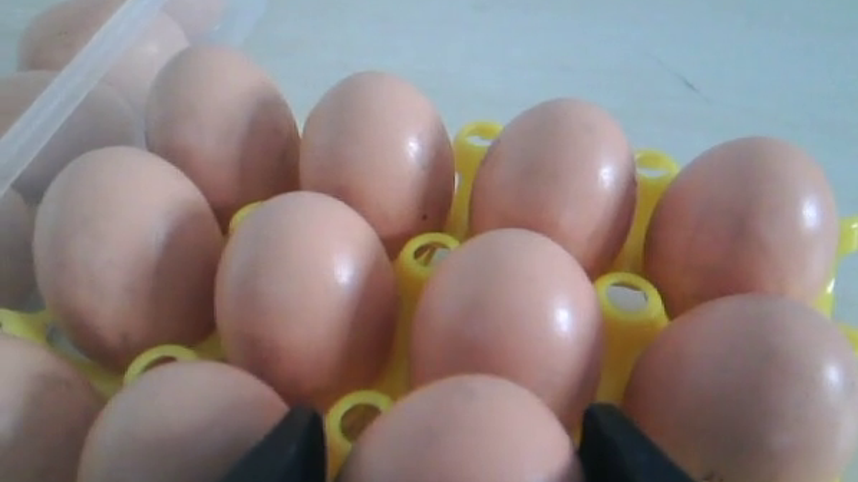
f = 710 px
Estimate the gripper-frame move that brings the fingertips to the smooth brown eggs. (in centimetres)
Right 1 cm, up 2 cm, forward 2 cm.
